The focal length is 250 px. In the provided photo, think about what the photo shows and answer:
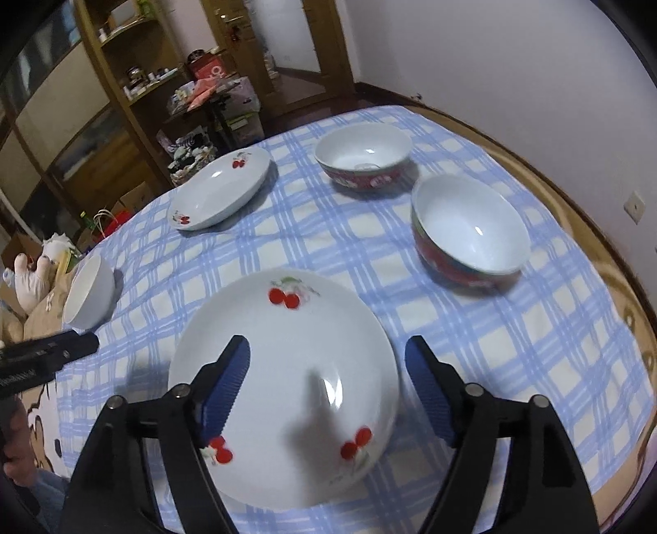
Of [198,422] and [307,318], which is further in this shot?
[307,318]

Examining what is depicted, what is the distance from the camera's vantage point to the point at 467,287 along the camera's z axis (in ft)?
0.617

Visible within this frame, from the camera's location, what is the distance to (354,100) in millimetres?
1678

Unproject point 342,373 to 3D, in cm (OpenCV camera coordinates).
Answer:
(1.1, 7.3, 17.4)

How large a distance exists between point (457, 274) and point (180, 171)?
134.7cm

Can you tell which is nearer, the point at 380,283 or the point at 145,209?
the point at 380,283

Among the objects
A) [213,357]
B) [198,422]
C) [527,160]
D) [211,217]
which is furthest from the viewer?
[527,160]

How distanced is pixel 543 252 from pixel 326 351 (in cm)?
23.5

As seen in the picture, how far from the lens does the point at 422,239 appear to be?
0.171 meters

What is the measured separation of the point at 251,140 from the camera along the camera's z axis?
1423mm

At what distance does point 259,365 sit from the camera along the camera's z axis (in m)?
0.194

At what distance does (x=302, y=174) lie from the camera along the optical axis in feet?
1.084

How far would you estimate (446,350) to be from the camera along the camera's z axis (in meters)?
0.166

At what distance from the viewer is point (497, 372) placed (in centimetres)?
14.5

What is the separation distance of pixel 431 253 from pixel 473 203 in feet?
0.303

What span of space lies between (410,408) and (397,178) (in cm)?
22.7

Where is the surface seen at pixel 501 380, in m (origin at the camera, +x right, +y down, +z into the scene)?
(0.127, 0.079, 0.141)

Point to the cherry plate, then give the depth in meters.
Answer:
(288, 362), 0.190 meters
